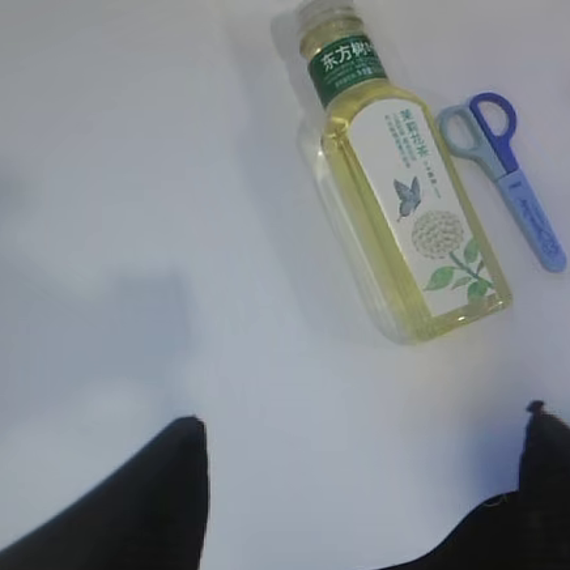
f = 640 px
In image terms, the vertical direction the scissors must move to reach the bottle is down.
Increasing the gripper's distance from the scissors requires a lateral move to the left.
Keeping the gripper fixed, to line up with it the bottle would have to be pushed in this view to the left.
